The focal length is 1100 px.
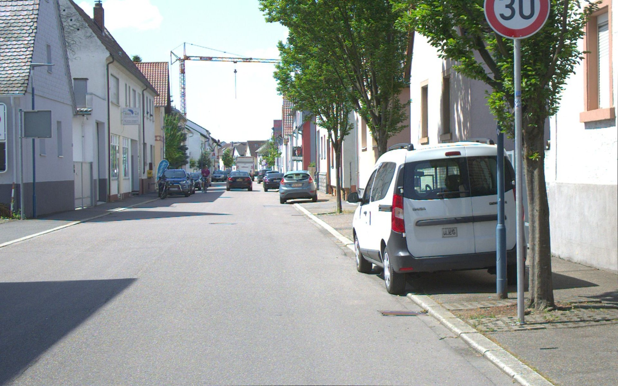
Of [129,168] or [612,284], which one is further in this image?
[129,168]

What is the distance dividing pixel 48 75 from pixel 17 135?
3276 millimetres

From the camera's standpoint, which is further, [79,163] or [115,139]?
[115,139]

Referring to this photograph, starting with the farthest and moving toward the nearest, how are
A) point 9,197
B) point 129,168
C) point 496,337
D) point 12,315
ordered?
point 129,168 → point 9,197 → point 12,315 → point 496,337

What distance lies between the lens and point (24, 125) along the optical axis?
3418 cm

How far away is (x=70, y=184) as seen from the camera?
131 feet

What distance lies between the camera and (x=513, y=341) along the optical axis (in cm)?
944

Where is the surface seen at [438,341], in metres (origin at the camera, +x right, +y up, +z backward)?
(1.18, -1.36, -9.91)

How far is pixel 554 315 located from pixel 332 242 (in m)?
12.2

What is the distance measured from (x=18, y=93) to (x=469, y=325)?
85.1 ft

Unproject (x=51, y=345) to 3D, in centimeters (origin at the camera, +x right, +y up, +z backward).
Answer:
(-223, -136, -966)

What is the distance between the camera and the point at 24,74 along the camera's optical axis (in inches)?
1364

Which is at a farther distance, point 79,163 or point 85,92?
point 85,92

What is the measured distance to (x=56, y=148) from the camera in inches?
1478

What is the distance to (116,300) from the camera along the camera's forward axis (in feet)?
41.9

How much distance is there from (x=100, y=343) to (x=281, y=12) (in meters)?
14.1

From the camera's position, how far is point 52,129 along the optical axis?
3342 centimetres

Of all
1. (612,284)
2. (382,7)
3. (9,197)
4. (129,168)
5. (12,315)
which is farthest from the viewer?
(129,168)

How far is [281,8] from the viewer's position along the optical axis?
74.5 ft

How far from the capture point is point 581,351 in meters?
8.82

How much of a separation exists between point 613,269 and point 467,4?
520cm

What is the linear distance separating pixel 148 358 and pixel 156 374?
64cm

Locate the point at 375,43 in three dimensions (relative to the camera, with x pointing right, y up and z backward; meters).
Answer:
(1.38, 2.91, -22.17)
